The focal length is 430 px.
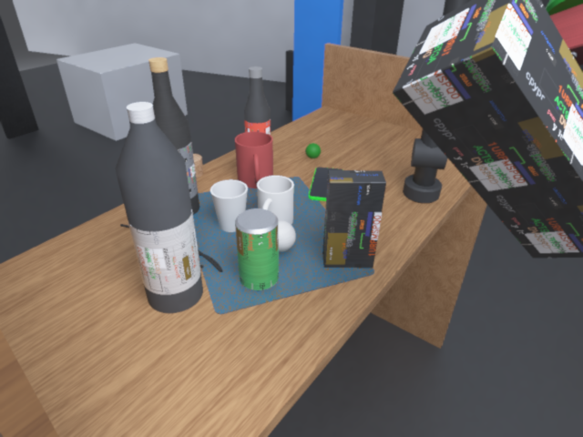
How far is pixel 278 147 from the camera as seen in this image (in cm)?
115.7

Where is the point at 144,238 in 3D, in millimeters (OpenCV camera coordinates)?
(-198, 26, 580)

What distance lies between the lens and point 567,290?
1.851 meters

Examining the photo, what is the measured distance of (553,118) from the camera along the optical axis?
268 mm

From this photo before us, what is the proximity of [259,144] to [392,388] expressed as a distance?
966 mm

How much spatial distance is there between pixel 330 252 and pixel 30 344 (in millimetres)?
467

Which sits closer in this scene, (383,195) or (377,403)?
(383,195)

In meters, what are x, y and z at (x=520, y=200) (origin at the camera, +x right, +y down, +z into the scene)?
(0.174, -0.013, 0.326)

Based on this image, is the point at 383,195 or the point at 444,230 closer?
the point at 383,195

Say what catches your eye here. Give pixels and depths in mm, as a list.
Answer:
- mug [277,200]: 802 mm
- cup [229,205]: 788 mm
- box [352,218]: 690 mm
- bottle [159,213]: 559 mm

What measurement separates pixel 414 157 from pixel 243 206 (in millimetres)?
363

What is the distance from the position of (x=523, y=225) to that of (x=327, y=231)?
0.379 m

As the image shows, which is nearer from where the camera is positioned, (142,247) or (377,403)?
(142,247)

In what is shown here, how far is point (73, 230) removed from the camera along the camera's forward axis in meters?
0.833

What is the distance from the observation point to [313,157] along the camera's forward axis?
42.75 inches

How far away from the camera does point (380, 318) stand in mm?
1710

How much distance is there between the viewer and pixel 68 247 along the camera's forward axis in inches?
31.15

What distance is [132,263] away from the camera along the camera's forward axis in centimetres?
75.5
